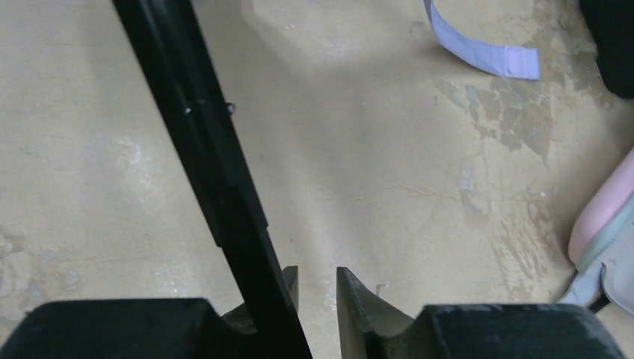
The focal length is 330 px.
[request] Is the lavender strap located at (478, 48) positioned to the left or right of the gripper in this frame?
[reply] Right, as far as I can tell.
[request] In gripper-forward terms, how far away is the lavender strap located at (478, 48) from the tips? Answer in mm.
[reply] About 203 millimeters.
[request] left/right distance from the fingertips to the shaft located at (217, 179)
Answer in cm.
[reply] That's 1.8 centimeters to the left.
